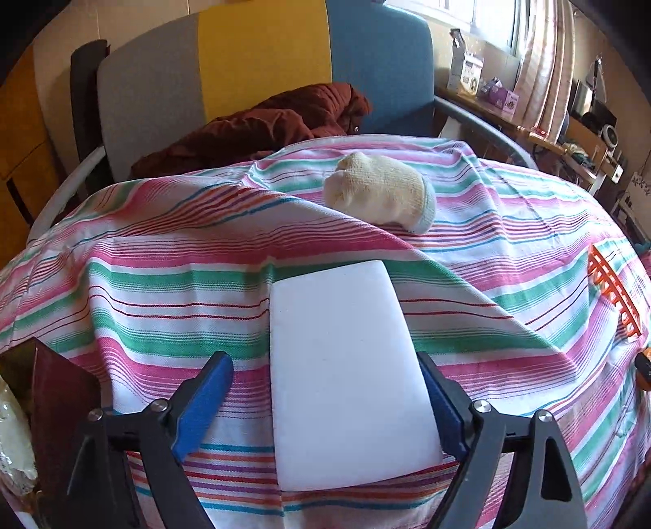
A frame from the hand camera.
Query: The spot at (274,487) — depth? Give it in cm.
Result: 7.8cm.
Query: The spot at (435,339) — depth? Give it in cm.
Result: 11.8cm.
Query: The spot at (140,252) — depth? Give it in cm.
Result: 15.2cm.
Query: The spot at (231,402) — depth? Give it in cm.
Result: 10.1cm.
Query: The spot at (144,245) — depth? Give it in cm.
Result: 15.7cm.
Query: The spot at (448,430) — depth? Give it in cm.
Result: 6.6cm.
